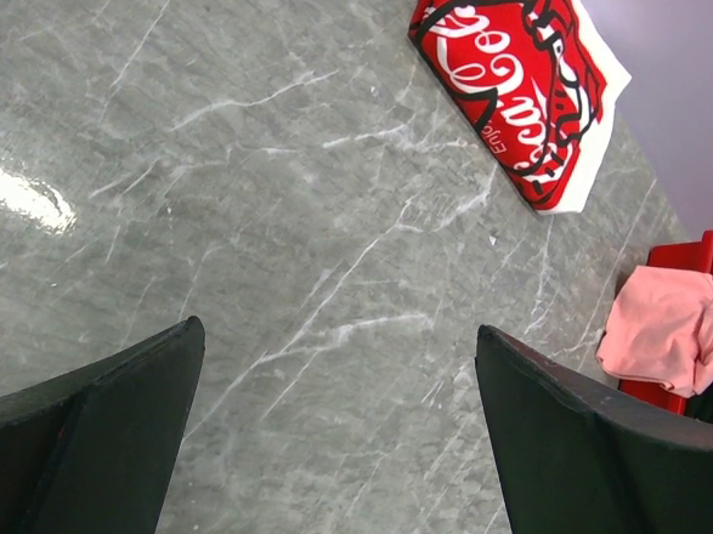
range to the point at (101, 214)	24.3 cm.
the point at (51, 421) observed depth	7.6 cm.
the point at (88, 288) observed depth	23.8 cm.
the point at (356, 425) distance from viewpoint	34.1 cm.
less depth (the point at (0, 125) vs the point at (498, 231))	The point at (0, 125).
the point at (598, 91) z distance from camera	50.5 cm.
